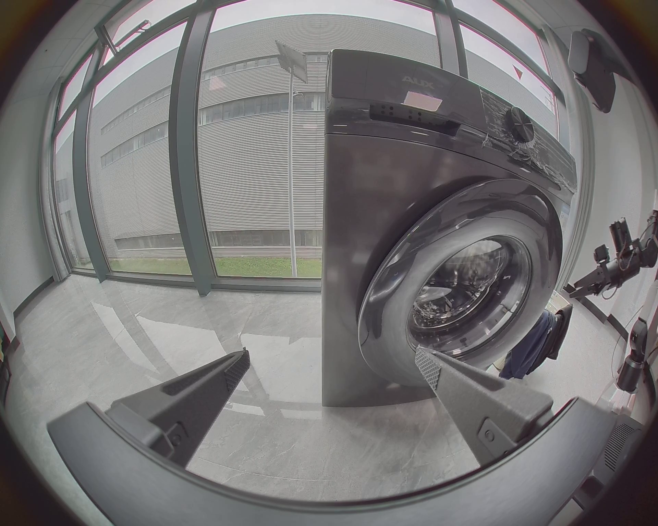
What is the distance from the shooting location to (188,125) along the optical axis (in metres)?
0.660

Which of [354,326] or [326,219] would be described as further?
[354,326]

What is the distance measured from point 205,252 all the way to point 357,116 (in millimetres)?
1185

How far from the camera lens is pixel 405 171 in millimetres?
197

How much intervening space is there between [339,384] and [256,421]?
33.3cm

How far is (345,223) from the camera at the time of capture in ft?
0.760

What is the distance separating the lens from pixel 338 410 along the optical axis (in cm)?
49.3

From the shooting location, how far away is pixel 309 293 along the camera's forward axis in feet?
3.619

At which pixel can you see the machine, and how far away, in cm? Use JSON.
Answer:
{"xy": [439, 225], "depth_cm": 19.4}

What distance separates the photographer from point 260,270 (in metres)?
1.132

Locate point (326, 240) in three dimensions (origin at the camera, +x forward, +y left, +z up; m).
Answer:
(0.244, 0.003, 0.031)

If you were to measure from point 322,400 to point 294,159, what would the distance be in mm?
1041

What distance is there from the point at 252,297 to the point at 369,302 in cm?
97.5

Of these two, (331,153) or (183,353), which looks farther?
(183,353)

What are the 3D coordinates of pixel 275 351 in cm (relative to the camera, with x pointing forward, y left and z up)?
(71.0, 23.2, -38.5)

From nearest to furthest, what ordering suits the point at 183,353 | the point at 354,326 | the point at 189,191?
1. the point at 354,326
2. the point at 183,353
3. the point at 189,191

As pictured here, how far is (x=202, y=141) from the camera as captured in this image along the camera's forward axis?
2.479ft

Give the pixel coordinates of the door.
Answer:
(466, 293)

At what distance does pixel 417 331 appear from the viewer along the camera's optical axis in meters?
0.394
